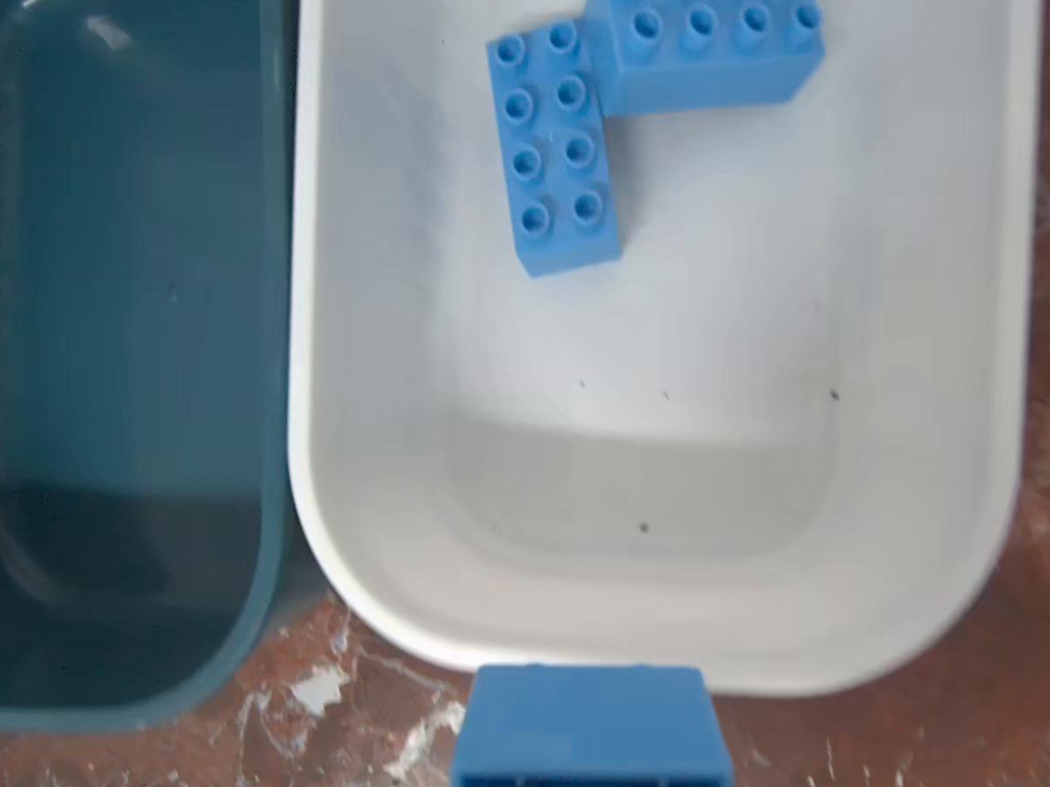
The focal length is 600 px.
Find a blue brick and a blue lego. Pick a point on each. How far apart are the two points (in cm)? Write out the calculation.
Blue brick: at (703, 25), depth ≈ 17.0 cm
Blue lego: at (592, 760), depth ≈ 6.7 cm
Difference in the image plane ≈ 15.4 cm
Depth difference = 17.0 − 6.7 = 10.3 cm
Distance = √(difference in the image plane² + depth difference²) = √(15.4² + 10.3²) = 18.5 cm
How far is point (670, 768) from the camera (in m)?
0.066
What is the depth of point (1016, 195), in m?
0.124
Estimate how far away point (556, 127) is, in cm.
18.0
